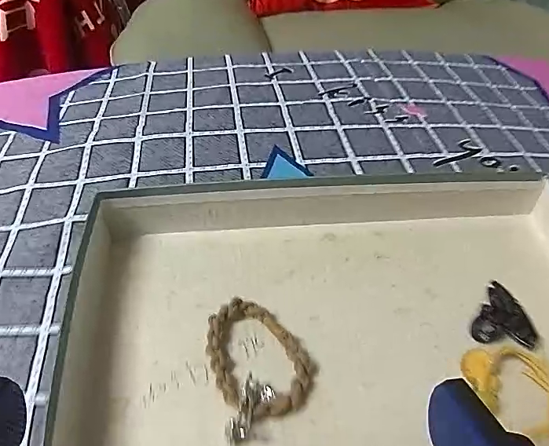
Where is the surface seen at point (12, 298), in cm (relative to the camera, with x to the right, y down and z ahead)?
(-14.9, 4.3, 24.6)

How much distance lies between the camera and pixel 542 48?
794 millimetres

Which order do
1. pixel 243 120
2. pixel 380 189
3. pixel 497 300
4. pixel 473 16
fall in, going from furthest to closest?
pixel 473 16 → pixel 243 120 → pixel 380 189 → pixel 497 300

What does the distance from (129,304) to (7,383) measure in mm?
154

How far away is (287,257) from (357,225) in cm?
5.2

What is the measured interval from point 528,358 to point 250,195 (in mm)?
178

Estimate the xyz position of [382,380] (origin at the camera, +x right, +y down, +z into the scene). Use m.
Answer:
(0.052, 0.073, 0.216)

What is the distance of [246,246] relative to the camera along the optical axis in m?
0.280

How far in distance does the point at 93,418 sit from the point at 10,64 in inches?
31.80

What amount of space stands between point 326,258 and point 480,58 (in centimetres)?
39.6

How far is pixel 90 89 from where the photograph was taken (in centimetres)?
43.8

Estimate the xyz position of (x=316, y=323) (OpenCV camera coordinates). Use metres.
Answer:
(0.022, 0.050, 0.240)

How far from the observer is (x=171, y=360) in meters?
0.221

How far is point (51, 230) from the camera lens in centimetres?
28.9

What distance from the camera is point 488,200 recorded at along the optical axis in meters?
0.299

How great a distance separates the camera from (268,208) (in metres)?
0.283

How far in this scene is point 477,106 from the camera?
432mm

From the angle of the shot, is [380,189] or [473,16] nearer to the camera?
[380,189]

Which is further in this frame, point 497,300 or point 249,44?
point 249,44

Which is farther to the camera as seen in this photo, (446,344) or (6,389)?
(446,344)

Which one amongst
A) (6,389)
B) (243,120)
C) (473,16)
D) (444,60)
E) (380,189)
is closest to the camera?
(6,389)

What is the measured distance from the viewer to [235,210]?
0.924ft

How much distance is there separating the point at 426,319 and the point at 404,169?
0.449ft
